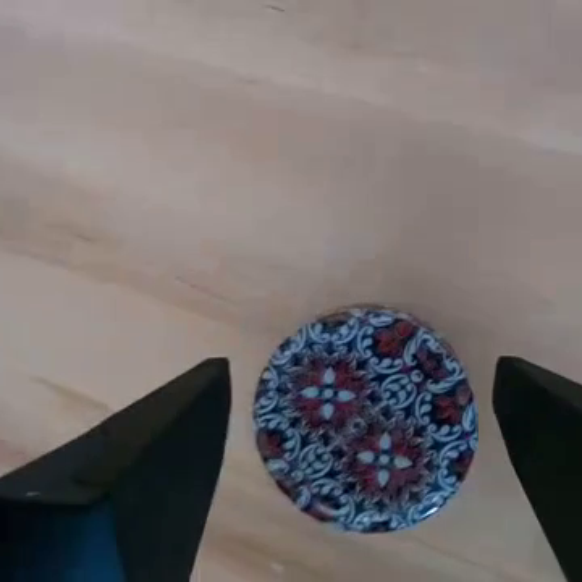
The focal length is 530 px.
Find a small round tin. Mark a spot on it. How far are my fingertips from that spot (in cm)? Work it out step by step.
Where the fingertips would meet: pixel (372, 382), depth ≈ 10.9 cm
Small round tin: pixel (362, 416), depth ≈ 14.2 cm
Ahead = object depth - fingertip depth = 14.2 - 10.9 = 3.3 cm
Right of the fingertips ≈ 0.1 cm
Down from the fingertips ≈ 1.5 cm
Total distance = √(ahead² + right² + down²) = √(3.3² + 0.1² + 1.5²) = 3.6 cm
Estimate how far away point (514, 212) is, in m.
0.171
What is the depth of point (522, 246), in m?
0.171
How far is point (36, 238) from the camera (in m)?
0.202
